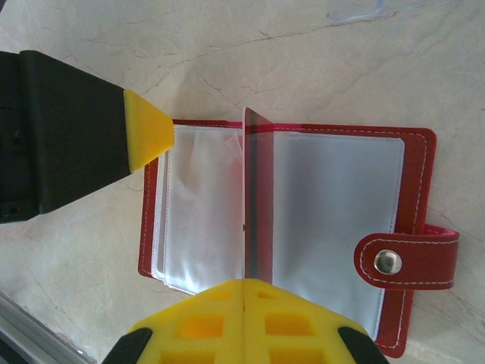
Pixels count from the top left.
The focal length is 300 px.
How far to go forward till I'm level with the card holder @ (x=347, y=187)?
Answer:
approximately 5.9 centimetres
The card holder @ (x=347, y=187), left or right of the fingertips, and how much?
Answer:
right by 5.0 centimetres
